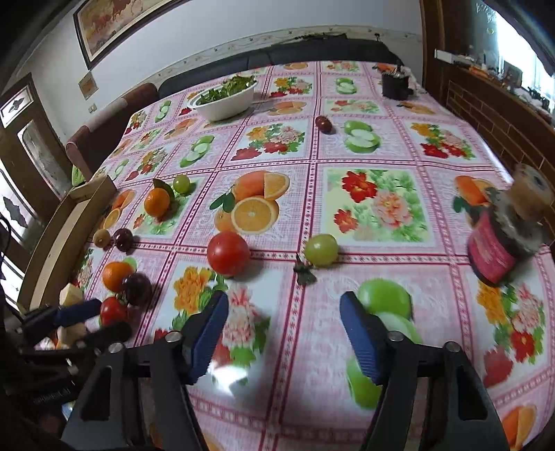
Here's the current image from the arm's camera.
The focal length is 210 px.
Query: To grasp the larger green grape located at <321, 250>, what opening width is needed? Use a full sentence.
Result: Side to side, the width of the larger green grape located at <321, 250> is about 24 mm.
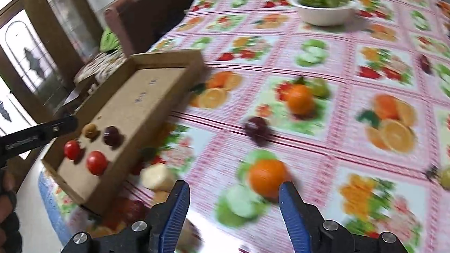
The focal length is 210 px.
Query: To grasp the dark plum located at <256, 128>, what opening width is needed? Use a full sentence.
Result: Side to side, the width of the dark plum located at <256, 128> is about 34 mm.
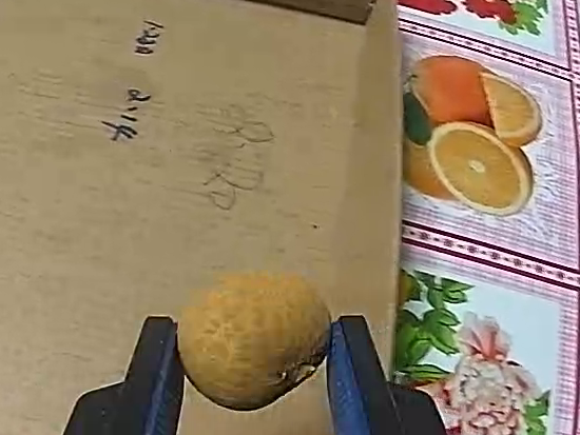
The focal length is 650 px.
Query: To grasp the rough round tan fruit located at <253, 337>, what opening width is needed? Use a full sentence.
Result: Side to side, the width of the rough round tan fruit located at <253, 337> is about 28 mm.
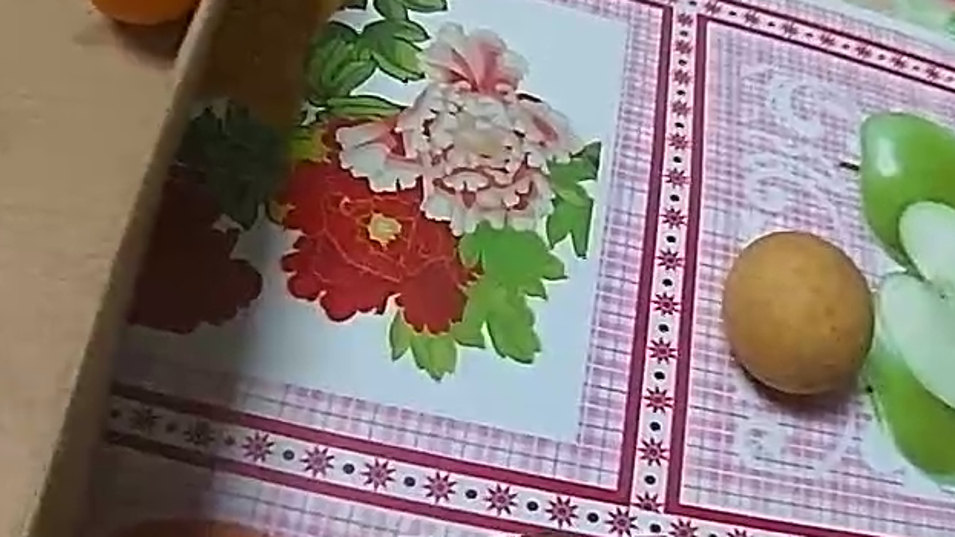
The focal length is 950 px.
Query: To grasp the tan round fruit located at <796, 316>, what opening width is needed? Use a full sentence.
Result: Side to side, the width of the tan round fruit located at <796, 316> is about 25 mm.
